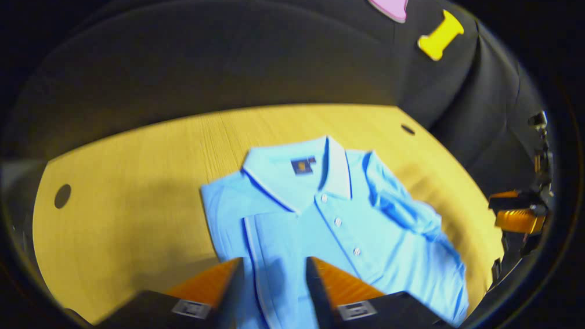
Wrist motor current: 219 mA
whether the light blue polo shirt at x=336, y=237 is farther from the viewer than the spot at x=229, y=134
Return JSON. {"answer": false}
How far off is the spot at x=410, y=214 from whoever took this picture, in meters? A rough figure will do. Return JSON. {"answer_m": 0.23}
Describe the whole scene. A light blue shirt with white trim on its collar is spread on a pale yellow wooden table with dark round spots near its edges. Black material surrounds the table, with a yellow shape and a pink shape near the top right. Two gripper fingers in orange and black reach in from the bottom, and another orange and black device is at the right.
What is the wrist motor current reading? The wrist motor current is 219 mA.
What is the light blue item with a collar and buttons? A polo shirt
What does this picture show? A light blue collared shirt lies on a yellowish wooden surface, with a gripper's orange and black fingers at the bottom edge.
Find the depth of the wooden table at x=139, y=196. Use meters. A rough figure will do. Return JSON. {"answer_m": 0.19}
